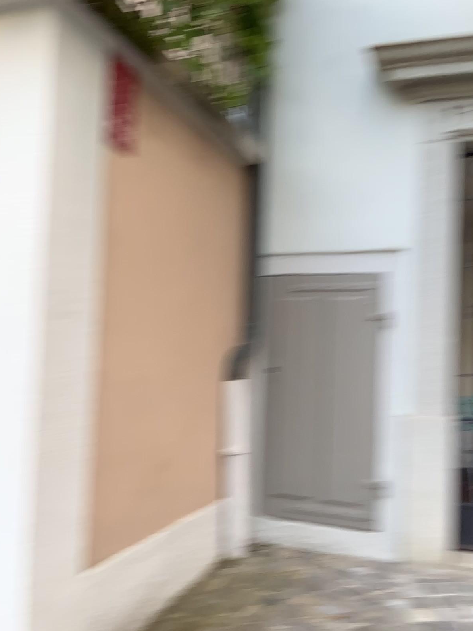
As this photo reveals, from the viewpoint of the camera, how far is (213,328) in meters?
2.74

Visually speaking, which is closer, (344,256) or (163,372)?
(163,372)

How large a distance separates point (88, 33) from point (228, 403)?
164cm

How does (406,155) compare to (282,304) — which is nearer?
(406,155)

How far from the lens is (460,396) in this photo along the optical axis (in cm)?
293

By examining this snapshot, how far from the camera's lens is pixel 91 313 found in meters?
1.88

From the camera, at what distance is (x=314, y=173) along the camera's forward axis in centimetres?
335

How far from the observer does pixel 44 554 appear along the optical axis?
1773 millimetres

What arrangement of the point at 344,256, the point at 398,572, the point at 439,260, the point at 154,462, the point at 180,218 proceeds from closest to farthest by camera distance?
1. the point at 154,462
2. the point at 180,218
3. the point at 398,572
4. the point at 439,260
5. the point at 344,256

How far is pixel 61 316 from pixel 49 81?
2.23 ft

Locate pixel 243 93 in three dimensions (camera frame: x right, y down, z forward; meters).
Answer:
(0.03, -0.99, 2.85)

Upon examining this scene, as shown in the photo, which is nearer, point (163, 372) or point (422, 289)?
point (163, 372)

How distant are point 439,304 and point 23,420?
1.99 metres

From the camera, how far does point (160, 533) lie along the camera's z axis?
231 cm

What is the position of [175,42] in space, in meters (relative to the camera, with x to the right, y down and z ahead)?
(-0.21, -0.91, 2.14)

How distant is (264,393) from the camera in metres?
3.30

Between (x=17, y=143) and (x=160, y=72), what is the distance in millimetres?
623

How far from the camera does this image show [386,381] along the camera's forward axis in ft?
10.2

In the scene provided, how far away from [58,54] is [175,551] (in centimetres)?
177

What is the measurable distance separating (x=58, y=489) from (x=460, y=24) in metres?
2.78

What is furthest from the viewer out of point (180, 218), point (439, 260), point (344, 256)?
point (344, 256)

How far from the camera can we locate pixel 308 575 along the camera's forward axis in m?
2.79

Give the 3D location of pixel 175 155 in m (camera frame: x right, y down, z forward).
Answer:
(-0.23, -0.59, 2.38)
